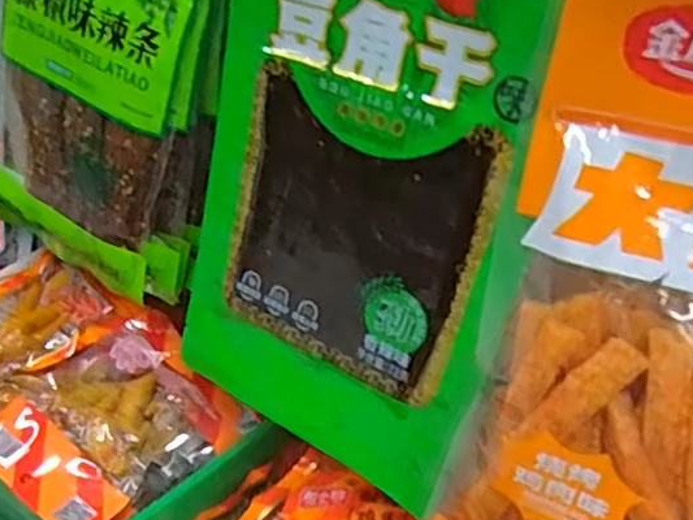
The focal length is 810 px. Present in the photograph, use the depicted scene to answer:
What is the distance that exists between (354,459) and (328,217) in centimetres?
12.6

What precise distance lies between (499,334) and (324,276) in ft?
0.327

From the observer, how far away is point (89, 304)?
1.762ft

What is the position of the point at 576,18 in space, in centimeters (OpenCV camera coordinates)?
(7.2, -7.7, 28.3)

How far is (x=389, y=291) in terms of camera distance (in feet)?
1.241

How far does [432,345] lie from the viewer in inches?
14.80

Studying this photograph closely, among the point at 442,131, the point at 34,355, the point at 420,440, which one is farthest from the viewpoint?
the point at 34,355

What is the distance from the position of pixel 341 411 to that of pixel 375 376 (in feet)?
0.105

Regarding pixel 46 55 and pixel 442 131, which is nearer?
pixel 442 131

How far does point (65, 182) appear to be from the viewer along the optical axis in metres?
0.459

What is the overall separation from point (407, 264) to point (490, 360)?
0.059 m

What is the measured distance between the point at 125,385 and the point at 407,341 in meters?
0.213

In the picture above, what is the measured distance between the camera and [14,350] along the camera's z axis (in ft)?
1.607

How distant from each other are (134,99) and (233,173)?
0.067 m

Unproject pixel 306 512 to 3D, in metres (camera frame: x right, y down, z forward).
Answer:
(-0.025, 0.152, 0.479)

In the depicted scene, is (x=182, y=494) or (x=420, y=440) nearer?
(x=420, y=440)

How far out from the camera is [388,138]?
0.356 metres

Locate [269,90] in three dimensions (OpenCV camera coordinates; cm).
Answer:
(-3.8, -8.0, 38.4)

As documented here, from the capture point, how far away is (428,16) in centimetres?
33.3

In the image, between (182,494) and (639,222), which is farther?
(182,494)

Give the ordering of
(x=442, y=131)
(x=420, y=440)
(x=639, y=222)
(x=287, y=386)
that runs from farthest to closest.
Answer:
(x=287, y=386) > (x=420, y=440) > (x=442, y=131) > (x=639, y=222)

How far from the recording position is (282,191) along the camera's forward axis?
39.7 centimetres

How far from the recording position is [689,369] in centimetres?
29.9
